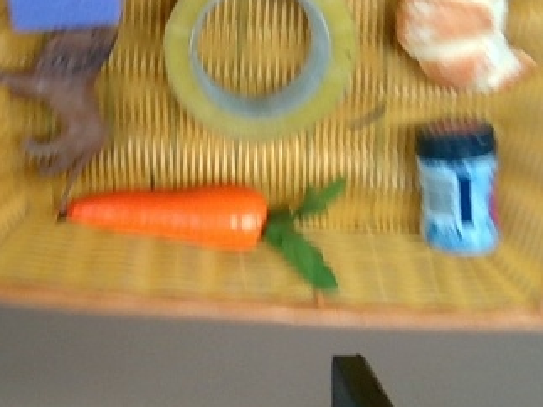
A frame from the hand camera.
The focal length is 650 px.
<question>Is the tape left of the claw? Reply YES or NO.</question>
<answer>NO</answer>
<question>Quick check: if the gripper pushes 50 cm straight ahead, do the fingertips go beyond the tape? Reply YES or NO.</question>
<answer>YES</answer>
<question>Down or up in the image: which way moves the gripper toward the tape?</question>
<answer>up</answer>
